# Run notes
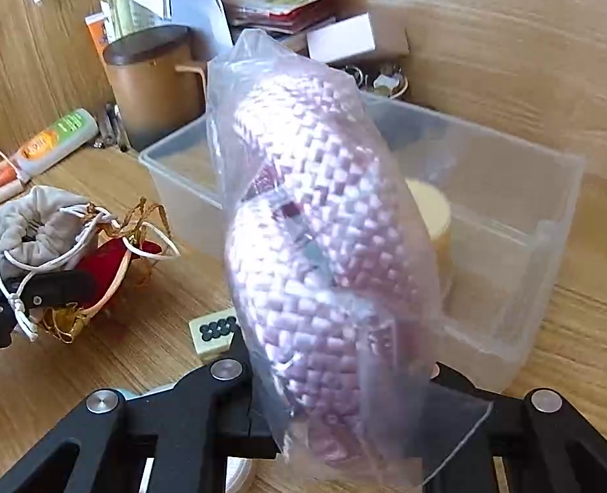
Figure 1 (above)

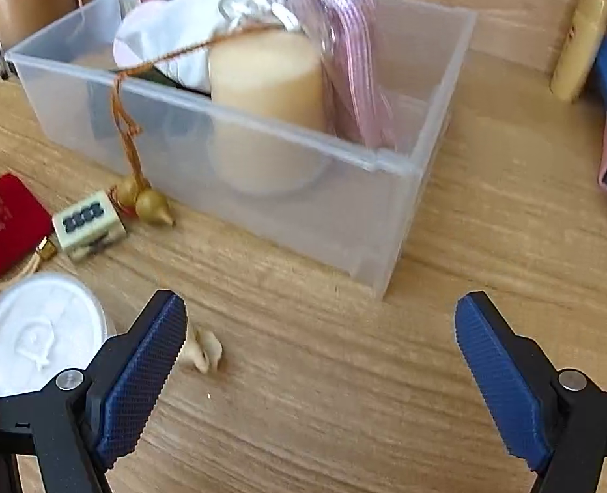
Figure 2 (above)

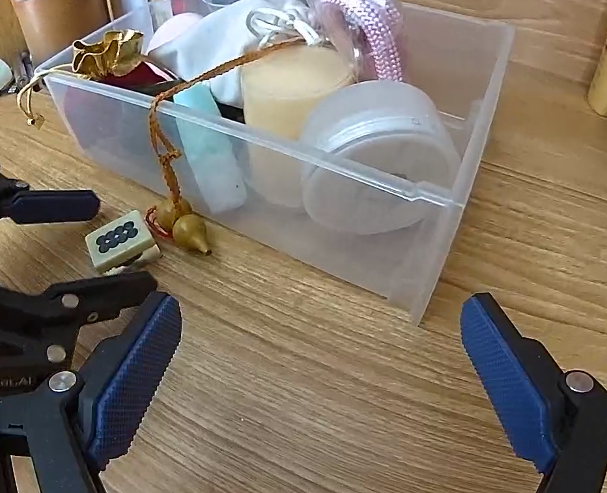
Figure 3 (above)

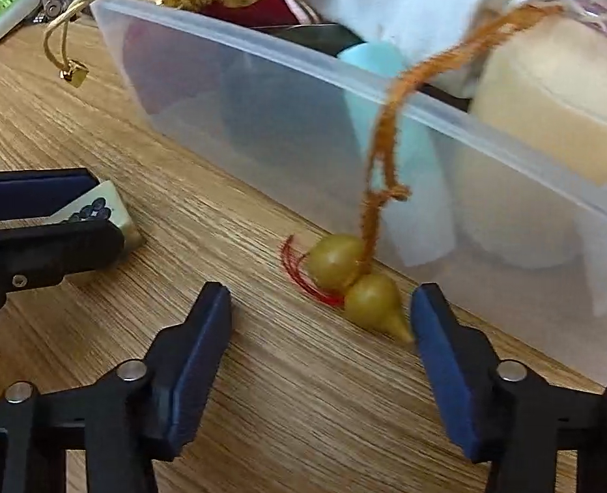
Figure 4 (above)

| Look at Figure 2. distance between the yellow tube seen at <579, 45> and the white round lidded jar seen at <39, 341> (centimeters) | 38.4 |
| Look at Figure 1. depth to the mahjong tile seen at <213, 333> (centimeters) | 22.4 |
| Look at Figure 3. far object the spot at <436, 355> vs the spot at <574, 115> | spot at <574, 115> |
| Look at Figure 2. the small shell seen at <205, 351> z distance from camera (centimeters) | 15.3 |
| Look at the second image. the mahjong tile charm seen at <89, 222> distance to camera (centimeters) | 17.9 |
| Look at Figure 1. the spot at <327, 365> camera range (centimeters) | 6.4 |
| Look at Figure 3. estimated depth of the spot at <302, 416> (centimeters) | 14.9 |
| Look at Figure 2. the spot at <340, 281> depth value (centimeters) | 18.1 |
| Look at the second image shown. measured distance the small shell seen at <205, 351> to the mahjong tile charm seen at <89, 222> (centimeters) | 8.8 |
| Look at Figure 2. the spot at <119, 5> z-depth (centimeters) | 24.4 |
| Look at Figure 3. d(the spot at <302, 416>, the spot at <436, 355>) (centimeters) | 6.0 |
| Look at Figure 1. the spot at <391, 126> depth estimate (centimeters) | 29.3 |
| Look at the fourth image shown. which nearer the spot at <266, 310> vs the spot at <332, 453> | spot at <332, 453> |
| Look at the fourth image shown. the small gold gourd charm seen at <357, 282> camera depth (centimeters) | 11.7 |
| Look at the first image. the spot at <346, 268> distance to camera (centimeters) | 6.8 |
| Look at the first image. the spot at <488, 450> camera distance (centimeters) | 6.0 |
